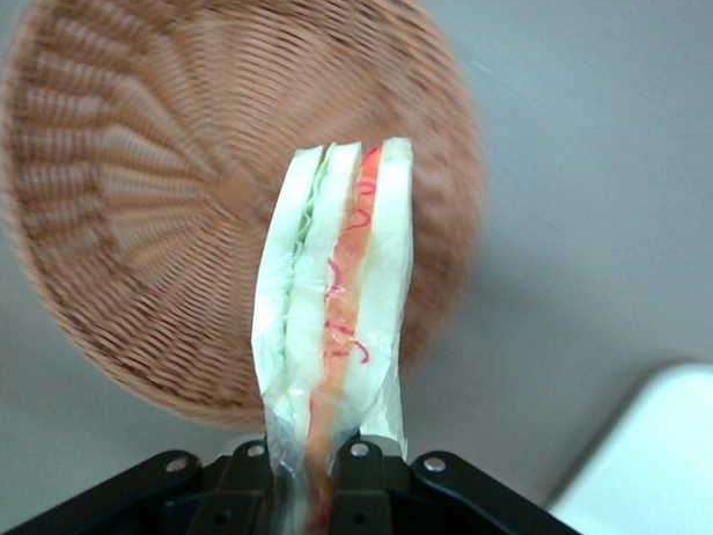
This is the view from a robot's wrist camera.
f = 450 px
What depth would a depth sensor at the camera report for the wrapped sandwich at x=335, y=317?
5.3 in
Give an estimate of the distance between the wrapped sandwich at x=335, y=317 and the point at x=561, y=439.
9.9 in
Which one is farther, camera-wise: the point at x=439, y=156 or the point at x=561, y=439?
the point at x=561, y=439
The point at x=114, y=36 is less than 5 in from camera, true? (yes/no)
no
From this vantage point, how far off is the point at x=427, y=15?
8.4 in
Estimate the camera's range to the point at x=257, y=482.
4.0 in
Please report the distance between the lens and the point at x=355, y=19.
9.4 in
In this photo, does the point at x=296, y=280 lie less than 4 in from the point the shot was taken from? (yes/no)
no
